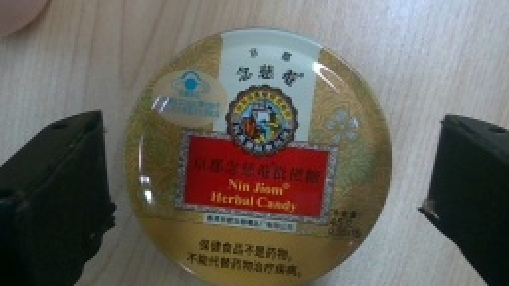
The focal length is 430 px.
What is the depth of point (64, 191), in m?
0.08
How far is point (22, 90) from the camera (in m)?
0.14
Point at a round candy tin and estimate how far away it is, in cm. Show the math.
Location: (257, 149)
Edges: (173, 261), (341, 60)
Apparent span = sqrt((341 - 173)^2 + (261 - 60)^2) = 262 px
Actual span ≈ 6.9 cm
Distance from the camera = focal length * actual span / apparent span = 430 * 6.9 / 262 = 11.3 cm
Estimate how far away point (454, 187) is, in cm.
8.9
